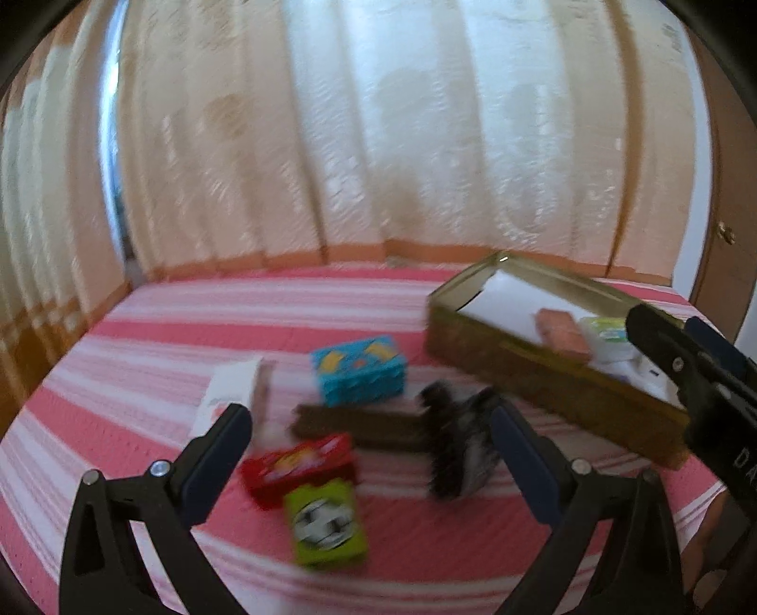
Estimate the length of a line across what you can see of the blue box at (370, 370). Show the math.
Physical span ≈ 6.4 cm
Edges: (317, 381), (407, 364)
Span in pixels = √((407 - 317)² + (381 - 364)²) = 92 px
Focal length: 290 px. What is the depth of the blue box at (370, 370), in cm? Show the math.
Distance = focal length × physical span / span in pixels = 290 × 6.4 / 92 = 20.2 cm
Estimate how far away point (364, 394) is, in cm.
20.1
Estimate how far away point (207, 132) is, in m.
0.310
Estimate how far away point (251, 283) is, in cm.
40.4
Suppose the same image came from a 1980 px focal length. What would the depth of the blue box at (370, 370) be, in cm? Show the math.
Distance = focal length × physical span / span in pixels = 1980 × 6.4 / 92 = 137.7 cm
